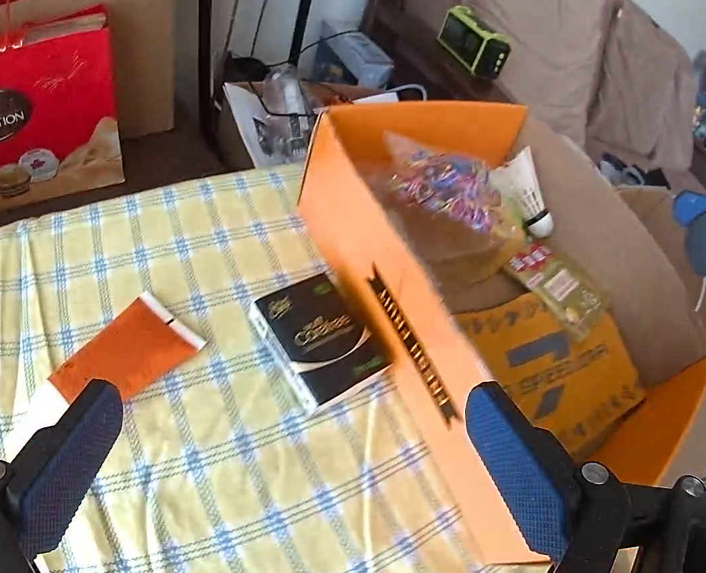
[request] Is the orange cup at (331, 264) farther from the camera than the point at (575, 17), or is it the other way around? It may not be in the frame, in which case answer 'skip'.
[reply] skip
[request] Point to a brown carton. It may not be in the frame, in which case answer 'skip'.
[reply] (149, 35)
[request] Is there a checked tablecloth in view?
[reply] Yep
[request] From this vantage point, how far off is the point at (243, 185)?
[reply] Roughly 0.308 m from the viewpoint.
[request] Any black box in view?
[reply] Yep
